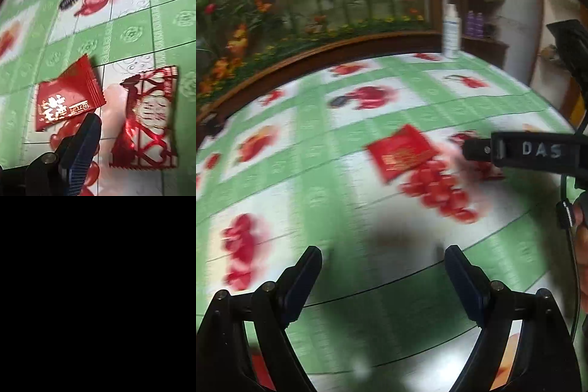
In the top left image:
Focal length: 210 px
Point x=65, y=65 vs the solid red packet at x=67, y=95: is the first one nearer the camera? Answer: no
What's the distance from my viewpoint to the red lattice-patterned packet at x=149, y=118? Round it. Answer: 14 centimeters
Identify whichever of point x=174, y=158 and point x=111, y=137 lies farther from the camera. Answer: point x=111, y=137
Which is the more distant of point x=150, y=151 and point x=54, y=44? Answer: point x=54, y=44
How far from the solid red packet at x=67, y=95 is the red lattice-patterned packet at x=149, y=118? Round it. Answer: 8 centimeters
Determine the additional camera distance of point x=1, y=161 over point x=152, y=187. Round it. Answer: 10 centimeters
Report the point-to-point distance between point x=65, y=65 and point x=1, y=161. Round it. Answer: 14 centimeters
Could you tell me how far apart point x=111, y=137 and point x=54, y=44 really are? Round it. Answer: 15 centimeters
